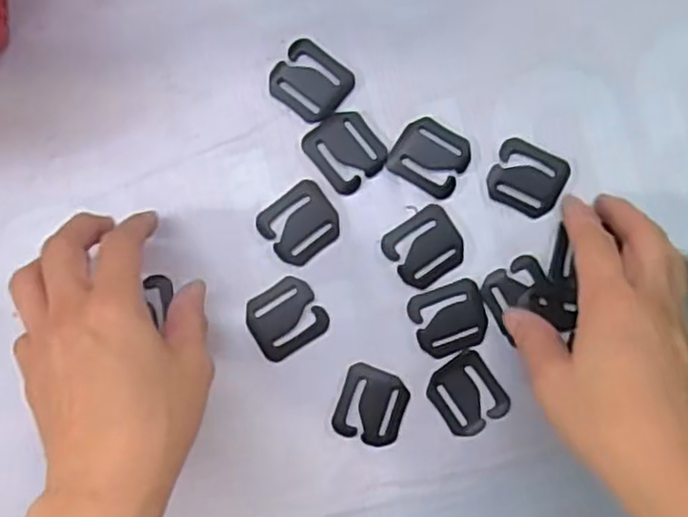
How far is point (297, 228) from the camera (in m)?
0.366
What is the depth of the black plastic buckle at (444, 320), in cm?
37.1
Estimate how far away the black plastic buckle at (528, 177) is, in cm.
37.1
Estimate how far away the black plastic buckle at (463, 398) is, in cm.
37.0
